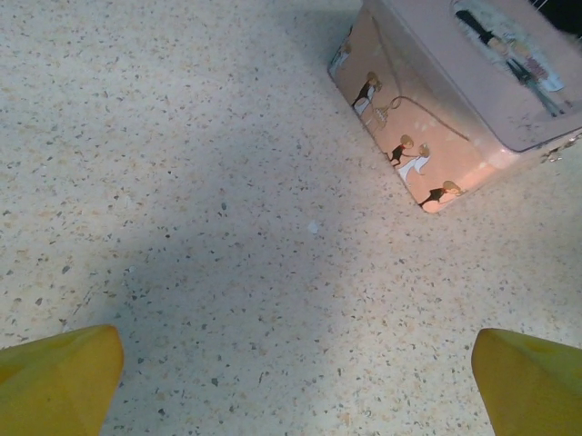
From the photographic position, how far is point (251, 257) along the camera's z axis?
0.223m

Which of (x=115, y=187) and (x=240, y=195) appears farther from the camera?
(x=240, y=195)

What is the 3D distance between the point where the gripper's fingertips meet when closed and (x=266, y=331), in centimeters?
11.7

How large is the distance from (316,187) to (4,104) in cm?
20.7

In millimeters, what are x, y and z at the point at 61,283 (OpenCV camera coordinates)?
(-117, 34, 179)

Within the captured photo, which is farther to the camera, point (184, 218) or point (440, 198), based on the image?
point (440, 198)

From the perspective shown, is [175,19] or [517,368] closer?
[517,368]

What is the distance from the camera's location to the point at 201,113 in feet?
0.860

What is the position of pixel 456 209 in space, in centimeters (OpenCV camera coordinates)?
(14.8, -0.7, 31.3)

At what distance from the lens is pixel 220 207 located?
0.232m

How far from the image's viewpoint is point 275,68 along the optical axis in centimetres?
31.6

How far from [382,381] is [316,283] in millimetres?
71

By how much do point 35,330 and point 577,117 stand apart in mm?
404

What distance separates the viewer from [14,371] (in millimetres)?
70

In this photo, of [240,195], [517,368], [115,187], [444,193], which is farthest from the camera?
[444,193]

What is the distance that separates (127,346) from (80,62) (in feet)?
0.650

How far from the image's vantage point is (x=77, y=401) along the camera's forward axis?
0.076m

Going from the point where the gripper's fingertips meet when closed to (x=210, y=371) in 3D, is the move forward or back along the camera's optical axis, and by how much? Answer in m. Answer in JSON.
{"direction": "forward", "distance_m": 0.091}

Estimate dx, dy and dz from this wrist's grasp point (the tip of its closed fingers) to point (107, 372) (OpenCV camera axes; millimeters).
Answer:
(-47, 5, -5)

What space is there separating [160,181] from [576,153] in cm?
50.4

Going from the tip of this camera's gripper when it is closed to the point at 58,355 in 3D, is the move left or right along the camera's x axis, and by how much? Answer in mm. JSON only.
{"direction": "left", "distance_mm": 50}

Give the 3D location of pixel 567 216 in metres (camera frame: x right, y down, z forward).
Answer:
(0.295, -0.001, 0.372)

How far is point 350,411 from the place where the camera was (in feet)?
0.656

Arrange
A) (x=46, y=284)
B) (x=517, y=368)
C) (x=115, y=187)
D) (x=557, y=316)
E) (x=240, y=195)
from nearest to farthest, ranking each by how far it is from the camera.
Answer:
(x=517, y=368), (x=46, y=284), (x=115, y=187), (x=240, y=195), (x=557, y=316)

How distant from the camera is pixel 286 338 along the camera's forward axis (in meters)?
0.207

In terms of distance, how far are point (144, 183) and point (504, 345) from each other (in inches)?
8.06

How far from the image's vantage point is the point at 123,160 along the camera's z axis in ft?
0.730
